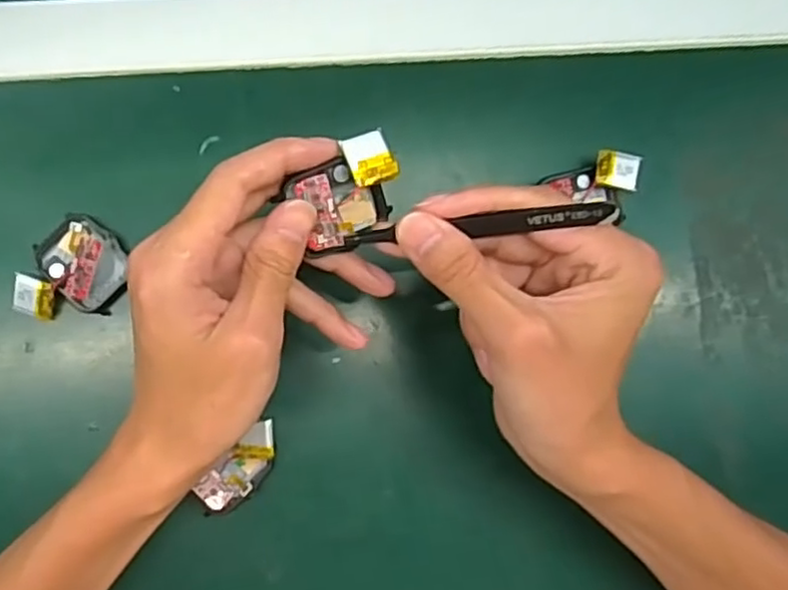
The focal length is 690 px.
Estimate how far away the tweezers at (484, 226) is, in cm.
27.8
